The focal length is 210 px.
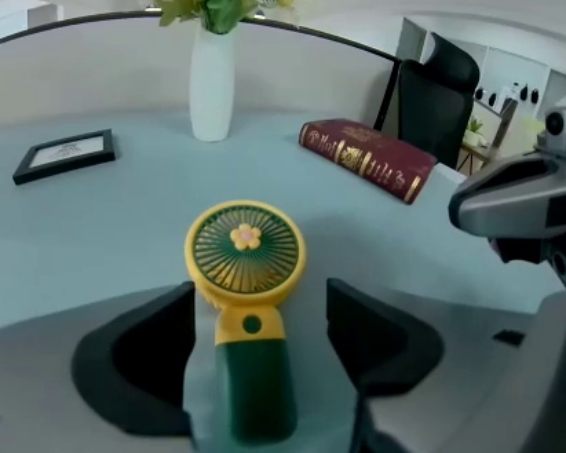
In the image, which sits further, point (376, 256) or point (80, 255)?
point (376, 256)

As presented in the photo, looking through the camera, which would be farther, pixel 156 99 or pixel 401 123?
pixel 401 123

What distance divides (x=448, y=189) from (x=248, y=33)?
591 mm

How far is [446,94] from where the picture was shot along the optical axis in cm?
65.5

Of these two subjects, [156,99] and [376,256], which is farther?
[156,99]

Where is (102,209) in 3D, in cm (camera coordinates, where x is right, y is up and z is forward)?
(-18.1, 0.9, 16.7)

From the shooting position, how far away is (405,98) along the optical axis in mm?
591

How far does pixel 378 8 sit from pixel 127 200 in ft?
16.070

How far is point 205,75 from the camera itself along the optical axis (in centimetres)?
23.8

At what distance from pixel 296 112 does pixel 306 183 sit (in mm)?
426

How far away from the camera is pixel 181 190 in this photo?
21.6 cm

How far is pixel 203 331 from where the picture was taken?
4.67 inches

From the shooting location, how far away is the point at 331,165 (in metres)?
0.329

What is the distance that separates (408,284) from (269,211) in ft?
0.463

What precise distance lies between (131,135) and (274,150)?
266 mm

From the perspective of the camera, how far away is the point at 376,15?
8.306 ft

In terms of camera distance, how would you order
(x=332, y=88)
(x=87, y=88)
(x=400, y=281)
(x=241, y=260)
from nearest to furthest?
(x=241, y=260)
(x=400, y=281)
(x=87, y=88)
(x=332, y=88)

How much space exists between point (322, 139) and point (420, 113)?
0.614m

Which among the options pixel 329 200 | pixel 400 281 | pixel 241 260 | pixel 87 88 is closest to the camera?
pixel 241 260

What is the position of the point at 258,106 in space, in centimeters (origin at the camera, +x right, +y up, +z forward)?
(-7.0, 35.4, 54.6)

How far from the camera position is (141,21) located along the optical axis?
266 millimetres

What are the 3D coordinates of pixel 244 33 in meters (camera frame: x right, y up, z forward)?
(-0.090, 0.487, 0.381)

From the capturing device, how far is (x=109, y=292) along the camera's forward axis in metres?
0.120
